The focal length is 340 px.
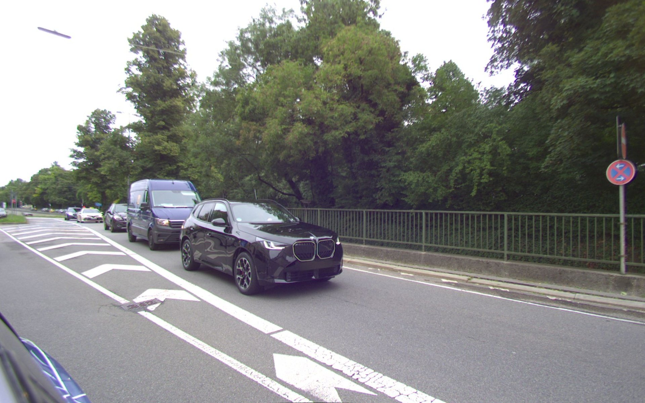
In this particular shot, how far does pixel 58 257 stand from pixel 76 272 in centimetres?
340

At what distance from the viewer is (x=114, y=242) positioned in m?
14.7

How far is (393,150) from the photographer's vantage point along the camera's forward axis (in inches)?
657

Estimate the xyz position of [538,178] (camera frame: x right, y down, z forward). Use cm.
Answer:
(803, -77, 1220)

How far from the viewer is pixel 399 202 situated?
52.5 ft

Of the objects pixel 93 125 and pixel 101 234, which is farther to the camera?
pixel 93 125

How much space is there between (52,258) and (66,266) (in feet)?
7.44

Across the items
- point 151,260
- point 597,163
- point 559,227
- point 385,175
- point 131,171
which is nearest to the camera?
point 151,260

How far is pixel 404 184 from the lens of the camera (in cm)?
1465

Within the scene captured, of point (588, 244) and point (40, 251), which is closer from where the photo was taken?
point (588, 244)

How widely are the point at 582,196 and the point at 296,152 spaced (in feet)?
32.5

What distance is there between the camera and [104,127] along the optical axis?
51.5m

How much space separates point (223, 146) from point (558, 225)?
17441 millimetres

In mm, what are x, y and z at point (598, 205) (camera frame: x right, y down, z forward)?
(9023, 149, 10745)

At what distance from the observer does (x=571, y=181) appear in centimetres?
1117

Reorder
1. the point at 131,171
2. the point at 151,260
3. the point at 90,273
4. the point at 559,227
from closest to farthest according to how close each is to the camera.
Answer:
1. the point at 90,273
2. the point at 151,260
3. the point at 559,227
4. the point at 131,171

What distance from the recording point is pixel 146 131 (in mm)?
34785

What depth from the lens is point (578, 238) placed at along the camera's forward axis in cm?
1105

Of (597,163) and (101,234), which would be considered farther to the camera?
(101,234)

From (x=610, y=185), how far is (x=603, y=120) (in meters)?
2.20

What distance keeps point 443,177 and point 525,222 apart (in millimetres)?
3362

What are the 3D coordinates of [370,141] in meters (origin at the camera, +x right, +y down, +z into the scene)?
(2.41, -2.62, 15.32)

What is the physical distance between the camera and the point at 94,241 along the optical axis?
49.4 ft
